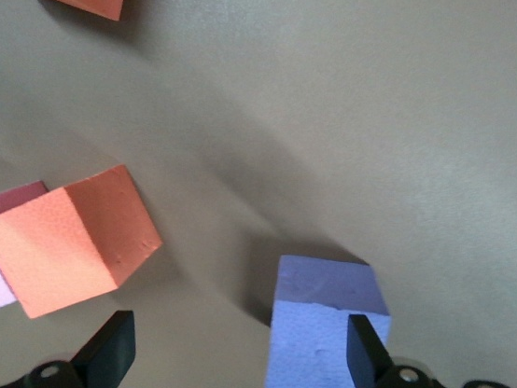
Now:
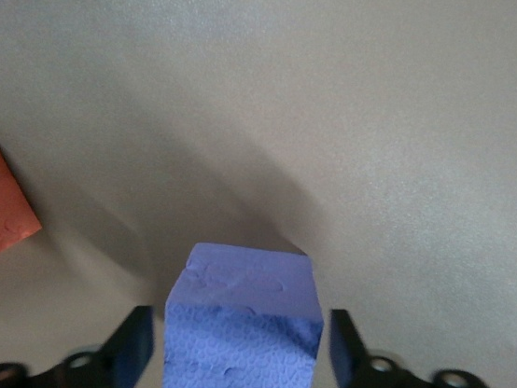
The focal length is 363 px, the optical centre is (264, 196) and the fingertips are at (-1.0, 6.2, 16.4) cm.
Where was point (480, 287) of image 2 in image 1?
out of view
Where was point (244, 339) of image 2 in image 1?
[331, 328]
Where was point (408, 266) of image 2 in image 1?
[454, 275]
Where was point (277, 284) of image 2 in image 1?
[350, 288]
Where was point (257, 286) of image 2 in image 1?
[336, 289]
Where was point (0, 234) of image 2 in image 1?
[140, 249]
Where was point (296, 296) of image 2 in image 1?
[366, 297]
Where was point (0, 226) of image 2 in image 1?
[140, 243]
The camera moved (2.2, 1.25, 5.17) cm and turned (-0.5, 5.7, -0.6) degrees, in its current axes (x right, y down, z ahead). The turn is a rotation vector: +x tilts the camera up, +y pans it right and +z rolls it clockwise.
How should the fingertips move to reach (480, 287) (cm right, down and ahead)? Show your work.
In image 1: out of view, so can't triangulate
Depth by eye ~ 19.1 cm
Right of the camera ~ 11.5 cm
Down from the camera ~ 4.9 cm
From the fingertips = (right, down, depth) - fingertips = (11.5, 4.9, 19.1) - (-1.0, 6.2, 16.4) = (12.5, -1.3, 2.7) cm
Between the fingers? no
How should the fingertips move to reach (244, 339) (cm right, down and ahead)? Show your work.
In image 1: (331, 328)
Lens distortion: small
Corrected for the turn = (331, 328) rotated by (0.5, -5.7, 0.6) degrees = (293, 323)
Disparity in x = 293 - 244 = 49 px
Pixels from centre = 293 - 264 = 29 px
Depth = (focal length * move right - pixels from centre * move ahead) / disparity = (363 * 2.2 - 29 * 5.17) / 49 = (798.6 - 149.93) / 49 = 648.67 / 49 = 13.2 cm
Right of the camera = (x - centre x) * depth / focal length = (244 - 264) * 13.2 / 363 = -0.7 cm
Down from the camera = (y - centre y) * depth / focal length = (339 - 196) * 13.2 / 363 = 5.2 cm
From the fingertips = (right, down, depth) - fingertips = (-0.7, 5.2, 13.2) - (-1.0, 6.2, 16.4) = (0.3, -1.0, -3.2) cm
Between the fingers? maybe
